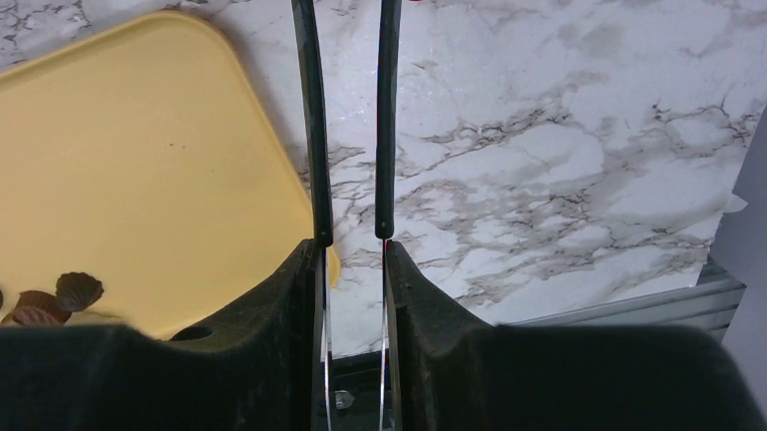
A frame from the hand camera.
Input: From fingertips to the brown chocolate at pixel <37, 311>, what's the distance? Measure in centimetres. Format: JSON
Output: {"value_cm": 28.5}
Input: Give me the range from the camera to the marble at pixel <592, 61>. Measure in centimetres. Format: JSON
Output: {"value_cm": 27.5}
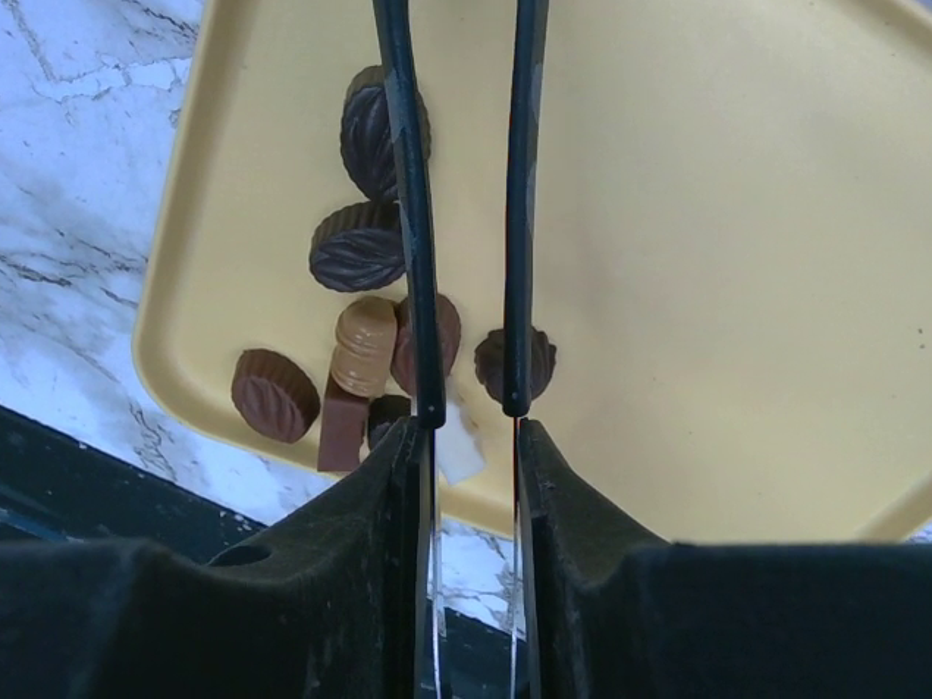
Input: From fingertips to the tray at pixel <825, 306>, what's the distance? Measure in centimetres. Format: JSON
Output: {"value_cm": 13.7}
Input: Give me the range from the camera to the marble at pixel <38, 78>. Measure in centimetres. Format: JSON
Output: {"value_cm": 17.6}
